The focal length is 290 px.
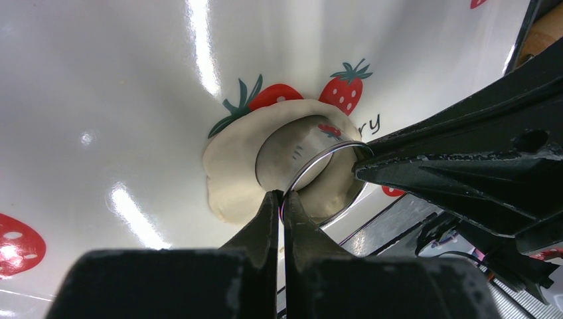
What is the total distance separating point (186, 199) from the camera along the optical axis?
0.491 ft

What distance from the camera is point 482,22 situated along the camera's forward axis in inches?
7.56

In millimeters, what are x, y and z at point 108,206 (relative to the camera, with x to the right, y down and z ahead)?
(-80, 20, 128)

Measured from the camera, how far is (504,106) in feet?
0.34

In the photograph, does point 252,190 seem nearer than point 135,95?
No

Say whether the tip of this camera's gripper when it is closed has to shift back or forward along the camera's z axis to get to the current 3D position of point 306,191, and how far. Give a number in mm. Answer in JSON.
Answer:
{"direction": "forward", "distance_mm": 32}

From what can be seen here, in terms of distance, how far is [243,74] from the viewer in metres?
0.12

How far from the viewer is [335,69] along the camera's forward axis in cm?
14.9

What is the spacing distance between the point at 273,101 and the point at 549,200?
12.4 cm

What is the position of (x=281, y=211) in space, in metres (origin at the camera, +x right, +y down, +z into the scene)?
(-0.002, 0.022, 0.127)

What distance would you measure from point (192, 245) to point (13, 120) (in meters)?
0.11

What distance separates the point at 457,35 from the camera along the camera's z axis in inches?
7.33

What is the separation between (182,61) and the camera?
0.11 metres

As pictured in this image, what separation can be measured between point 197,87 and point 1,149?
6.7 cm

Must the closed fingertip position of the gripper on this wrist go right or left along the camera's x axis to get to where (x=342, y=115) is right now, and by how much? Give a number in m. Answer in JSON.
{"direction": "right", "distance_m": 0.035}

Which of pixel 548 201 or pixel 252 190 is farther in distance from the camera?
pixel 252 190

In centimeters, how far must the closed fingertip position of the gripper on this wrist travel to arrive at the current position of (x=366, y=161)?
4.8

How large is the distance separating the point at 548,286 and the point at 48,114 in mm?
501

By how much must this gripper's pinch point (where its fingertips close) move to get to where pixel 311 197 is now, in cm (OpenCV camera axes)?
(1.7, 0.5, 2.9)

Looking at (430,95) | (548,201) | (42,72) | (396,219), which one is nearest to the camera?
(42,72)

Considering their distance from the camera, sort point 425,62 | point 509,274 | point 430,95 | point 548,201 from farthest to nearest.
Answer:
point 509,274 > point 430,95 > point 425,62 > point 548,201

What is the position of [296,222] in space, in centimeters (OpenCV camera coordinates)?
(0.3, 2.1, 9.9)

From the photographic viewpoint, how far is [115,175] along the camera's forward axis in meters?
0.12

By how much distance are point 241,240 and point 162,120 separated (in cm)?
6.3

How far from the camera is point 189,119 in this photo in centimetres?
12.3

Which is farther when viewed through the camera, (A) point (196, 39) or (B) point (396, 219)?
(B) point (396, 219)

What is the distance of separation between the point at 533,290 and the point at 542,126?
0.40 m
